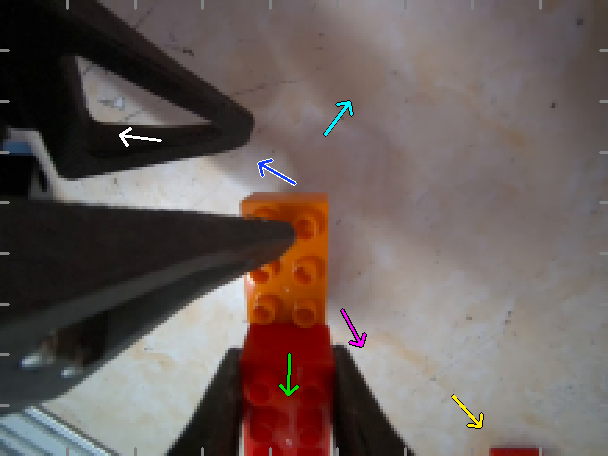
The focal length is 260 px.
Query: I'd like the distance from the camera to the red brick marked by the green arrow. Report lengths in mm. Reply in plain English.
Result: The red brick marked by the green arrow is at a depth of 84 mm.
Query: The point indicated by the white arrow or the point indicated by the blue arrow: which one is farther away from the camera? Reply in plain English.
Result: Ranking the point indicated by the white arrow and the point indicated by the blue arrow by depth, the farther comes out as the point indicated by the blue arrow.
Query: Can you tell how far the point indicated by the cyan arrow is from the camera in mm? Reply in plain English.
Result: The camera sees the point indicated by the cyan arrow at a depth of 135 mm.
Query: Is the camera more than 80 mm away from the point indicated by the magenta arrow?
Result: yes
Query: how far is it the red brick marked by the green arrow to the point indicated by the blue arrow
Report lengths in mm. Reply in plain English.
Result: The straight-line distance between the red brick marked by the green arrow and the point indicated by the blue arrow is 105 mm.
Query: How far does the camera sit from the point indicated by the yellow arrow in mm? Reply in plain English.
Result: Looking through the camera, the point indicated by the yellow arrow is about 192 mm away.
